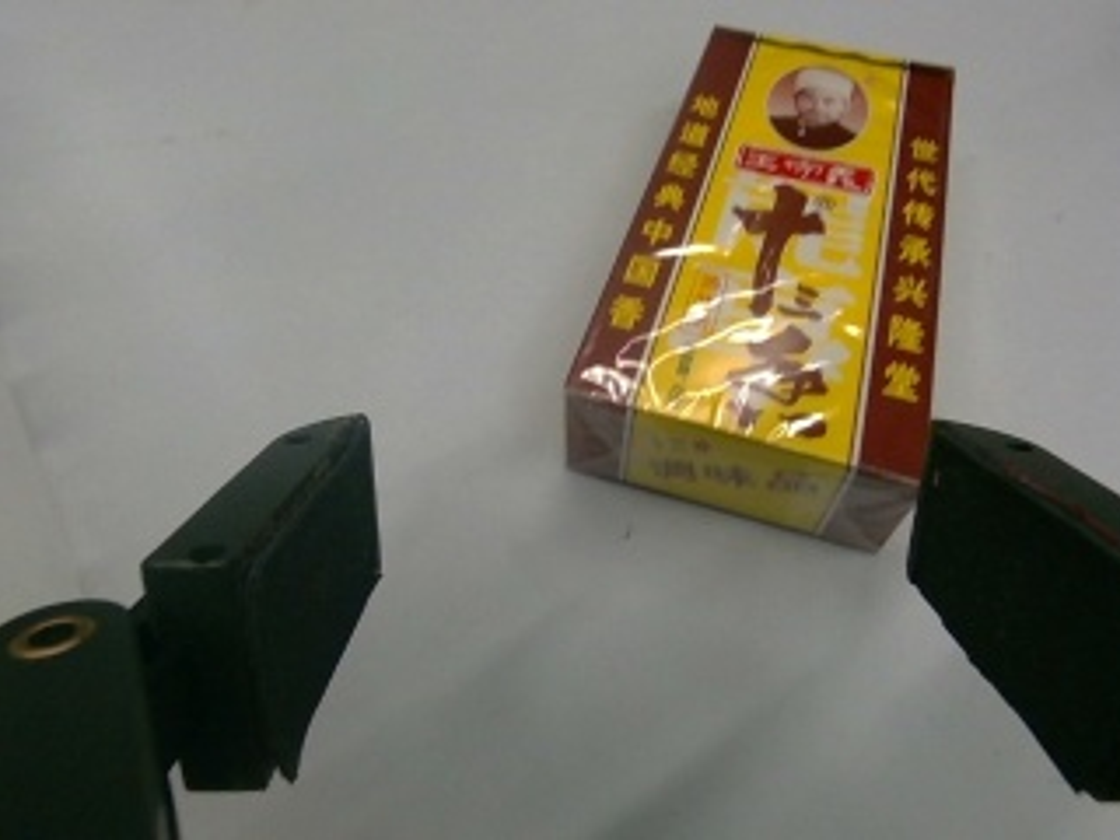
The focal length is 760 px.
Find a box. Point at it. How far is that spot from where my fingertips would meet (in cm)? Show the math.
Where the fingertips would meet: pixel (635, 470), depth ≈ 11.4 cm
Box: pixel (747, 383), depth ≈ 12.8 cm
Ahead = object depth - fingertip depth = 12.8 - 11.4 = 1.4 cm
Right of the fingertips ≈ 2.0 cm
Down from the fingertips ≈ -1.4 cm
Total distance = sqrt(ahead^2 + right^2 + down^2) = sqrt(1.4^2 + 2.0^2 + (-1.4)^2) = 2.8 cm
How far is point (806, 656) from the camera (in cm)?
12.6
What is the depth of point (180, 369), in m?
0.158
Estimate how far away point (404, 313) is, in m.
0.167
